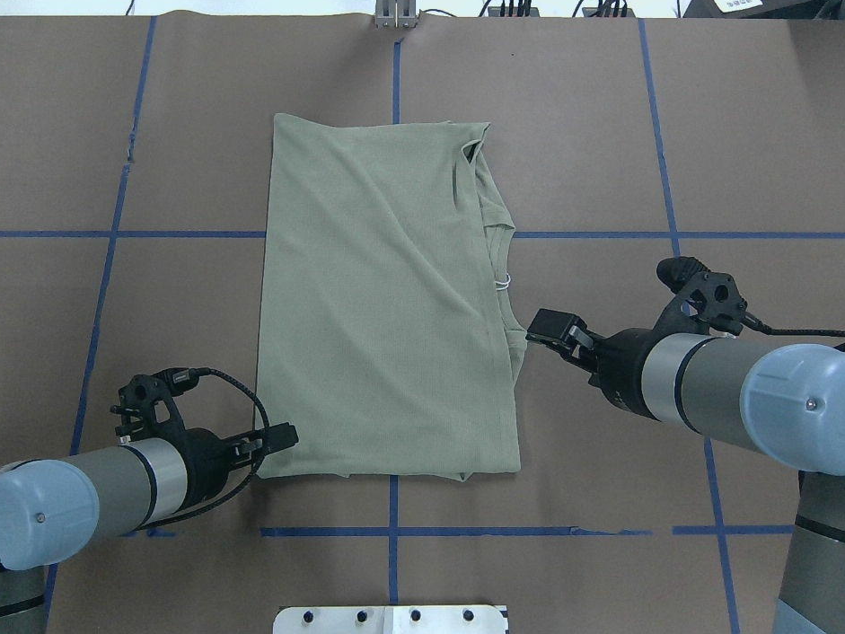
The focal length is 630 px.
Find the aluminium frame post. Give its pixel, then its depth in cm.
(395, 7), 99.1 cm
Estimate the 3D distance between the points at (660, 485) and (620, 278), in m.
0.281
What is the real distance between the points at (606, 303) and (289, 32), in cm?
66.5
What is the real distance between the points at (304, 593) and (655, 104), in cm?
86.0
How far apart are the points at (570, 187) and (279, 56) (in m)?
0.509
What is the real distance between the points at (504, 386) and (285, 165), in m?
0.447
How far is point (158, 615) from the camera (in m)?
0.719
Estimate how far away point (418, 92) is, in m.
0.987
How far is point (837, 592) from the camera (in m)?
0.417
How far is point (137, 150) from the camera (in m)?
0.939
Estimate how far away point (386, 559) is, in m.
0.744
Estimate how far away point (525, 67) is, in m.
1.012
